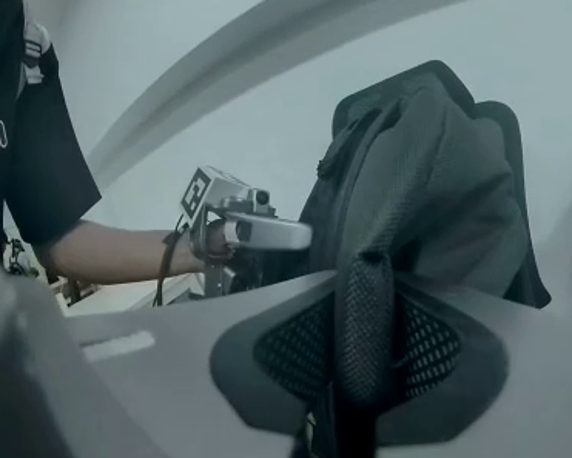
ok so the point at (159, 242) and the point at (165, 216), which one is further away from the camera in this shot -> The point at (165, 216) is deeper.
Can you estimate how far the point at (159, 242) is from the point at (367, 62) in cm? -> It's about 62.6 cm.
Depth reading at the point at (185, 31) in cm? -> It's 58.7 cm away.
